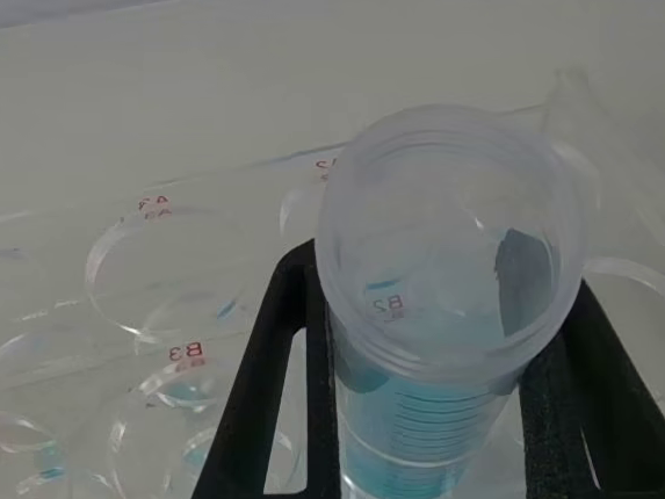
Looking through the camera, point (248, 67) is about 302mm away.
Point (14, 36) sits 317mm from the camera.
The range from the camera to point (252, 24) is 319mm.
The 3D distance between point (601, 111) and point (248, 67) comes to 137mm.
